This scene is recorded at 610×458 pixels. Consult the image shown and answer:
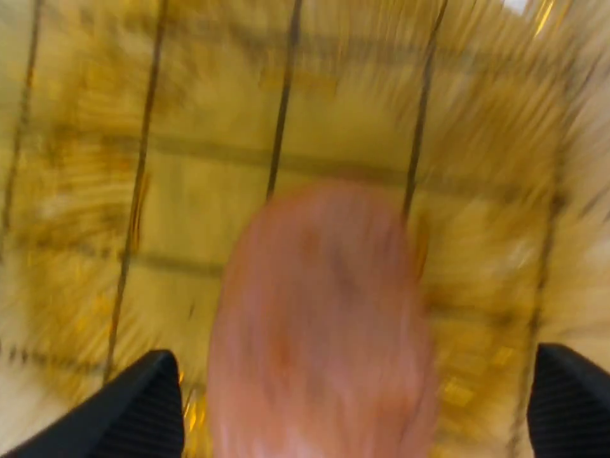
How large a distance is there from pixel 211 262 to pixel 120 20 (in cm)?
9.0

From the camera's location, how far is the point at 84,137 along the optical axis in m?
0.211

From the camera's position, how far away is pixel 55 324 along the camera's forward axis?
0.209 m

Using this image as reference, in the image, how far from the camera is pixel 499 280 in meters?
0.189

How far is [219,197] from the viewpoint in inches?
8.02

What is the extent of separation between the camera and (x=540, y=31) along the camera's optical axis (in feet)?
0.621

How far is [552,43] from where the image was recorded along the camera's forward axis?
0.617ft

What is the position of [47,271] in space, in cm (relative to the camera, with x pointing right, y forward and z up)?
(-9.1, 21.0, -1.5)

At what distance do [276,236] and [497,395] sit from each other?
9.0cm

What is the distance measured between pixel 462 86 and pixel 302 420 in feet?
0.398

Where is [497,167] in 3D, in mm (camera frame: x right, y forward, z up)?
(64, 190, 21)

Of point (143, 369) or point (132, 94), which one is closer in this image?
point (143, 369)

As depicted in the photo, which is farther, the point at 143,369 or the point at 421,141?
the point at 421,141

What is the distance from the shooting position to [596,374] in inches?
3.78

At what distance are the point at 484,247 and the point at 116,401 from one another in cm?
13.3

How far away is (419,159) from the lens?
0.194m

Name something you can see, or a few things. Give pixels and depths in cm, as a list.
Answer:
- potato [322, 318]: 18.5 cm

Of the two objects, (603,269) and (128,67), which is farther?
(128,67)
